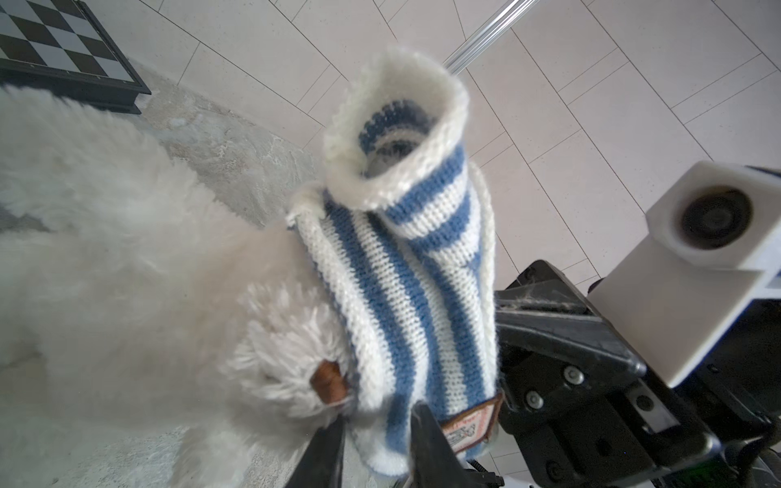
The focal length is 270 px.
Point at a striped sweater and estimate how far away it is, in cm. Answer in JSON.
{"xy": [394, 227], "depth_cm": 7.7}
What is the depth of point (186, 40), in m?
0.452
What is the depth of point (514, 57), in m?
0.673
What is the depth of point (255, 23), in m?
0.475
